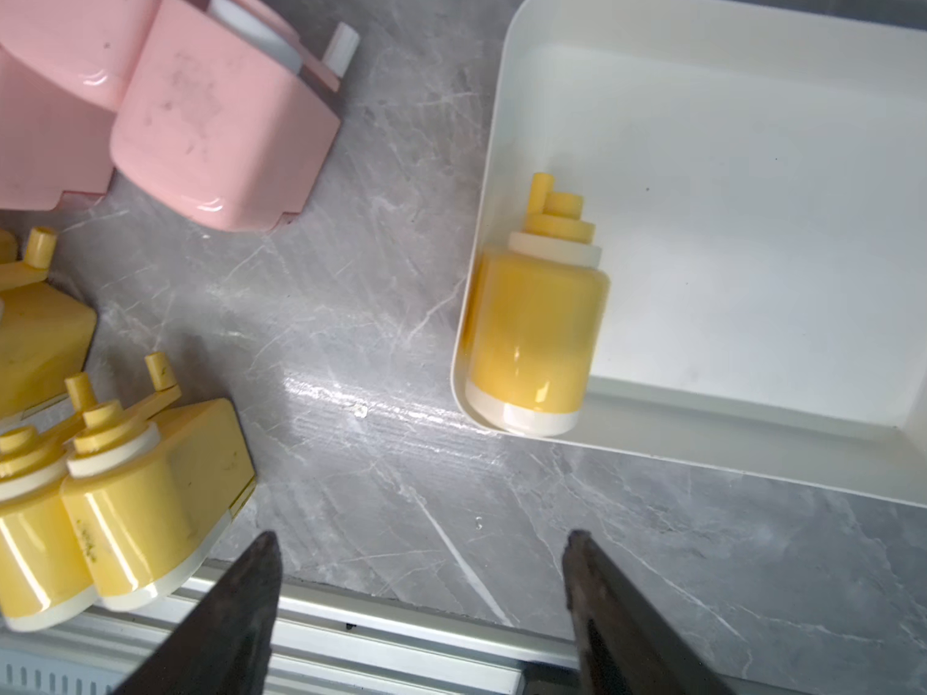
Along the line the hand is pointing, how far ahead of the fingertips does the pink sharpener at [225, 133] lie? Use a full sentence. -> The gripper's remaining advance to be level with the pink sharpener at [225, 133] is 0.095 m.
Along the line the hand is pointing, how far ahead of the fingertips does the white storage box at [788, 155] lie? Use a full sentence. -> The gripper's remaining advance to be level with the white storage box is 0.158 m.
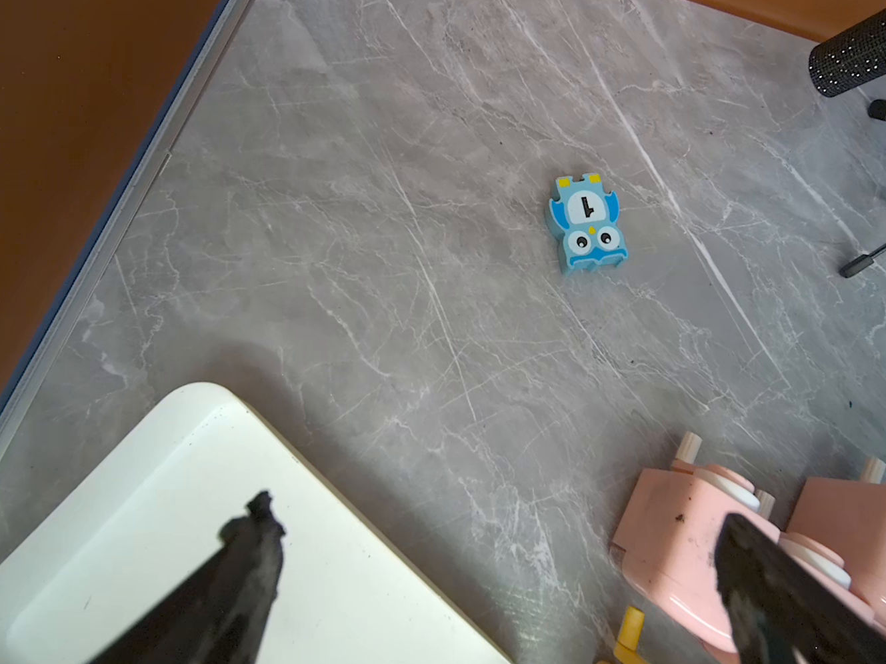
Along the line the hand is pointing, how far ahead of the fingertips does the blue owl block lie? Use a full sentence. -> The gripper's remaining advance to be level with the blue owl block is 0.264 m.
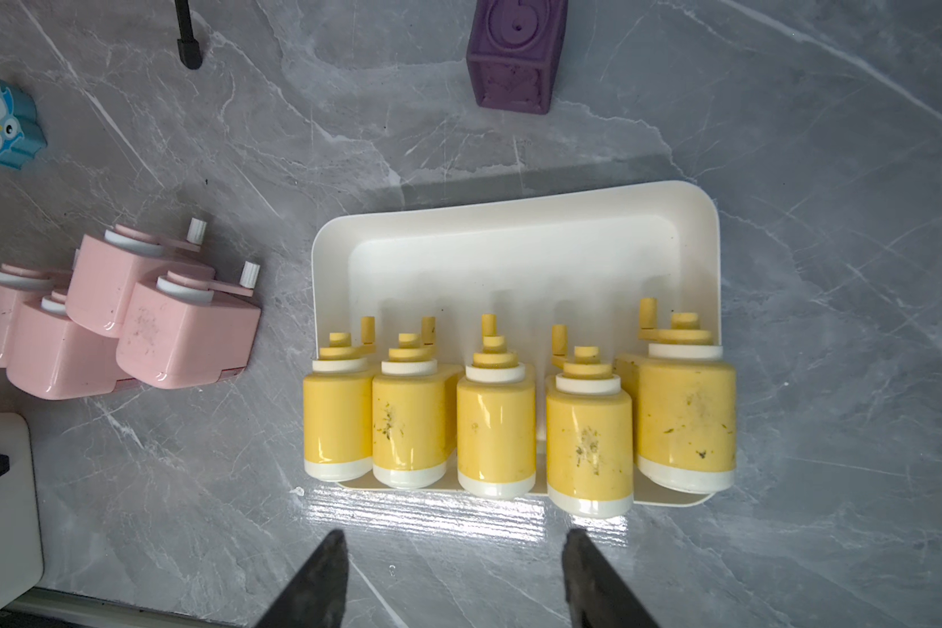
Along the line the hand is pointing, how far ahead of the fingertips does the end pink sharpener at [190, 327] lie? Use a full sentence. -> The gripper's remaining advance to be level with the end pink sharpener at [190, 327] is 0.178 m.
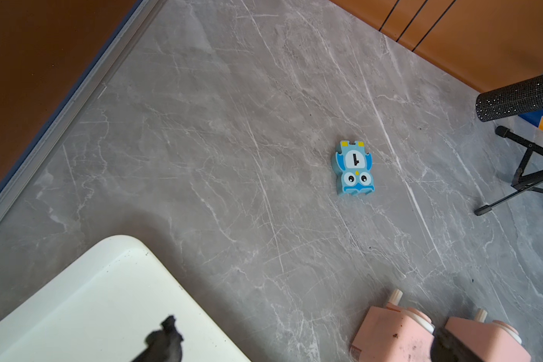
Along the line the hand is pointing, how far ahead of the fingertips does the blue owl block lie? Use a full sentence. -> The gripper's remaining advance to be level with the blue owl block is 0.270 m.
